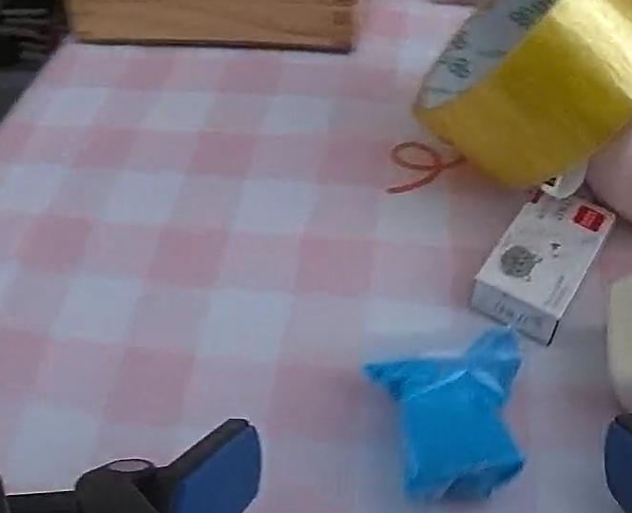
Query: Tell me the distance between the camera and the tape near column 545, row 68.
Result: Roughly 20.0 centimetres
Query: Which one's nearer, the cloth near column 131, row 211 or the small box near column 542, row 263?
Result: The small box
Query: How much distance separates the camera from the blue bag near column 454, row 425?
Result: Roughly 18.2 centimetres
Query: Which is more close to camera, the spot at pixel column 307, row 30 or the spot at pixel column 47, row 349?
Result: The spot at pixel column 47, row 349
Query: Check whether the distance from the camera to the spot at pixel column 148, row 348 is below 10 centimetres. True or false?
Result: False
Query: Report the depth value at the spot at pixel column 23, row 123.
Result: Roughly 30.5 centimetres
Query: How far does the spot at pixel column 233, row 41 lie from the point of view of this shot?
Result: Roughly 32.9 centimetres
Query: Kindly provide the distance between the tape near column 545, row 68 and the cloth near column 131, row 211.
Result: Roughly 15.8 centimetres
